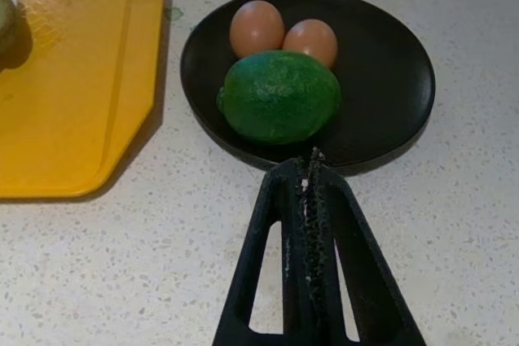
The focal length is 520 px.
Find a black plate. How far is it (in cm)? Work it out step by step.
Location: (382, 68)
Edges: (180, 74), (433, 79)
Size in pixels = √((433 - 180)² + (79 - 74)²) = 253 px
Actual size ≈ 19.9 cm
Depth = focal length · actual size / size in pixels = 520 · 19.9 / 253 = 40.9 cm
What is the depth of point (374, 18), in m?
0.457
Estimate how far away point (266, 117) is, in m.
0.348
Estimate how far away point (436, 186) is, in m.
0.385
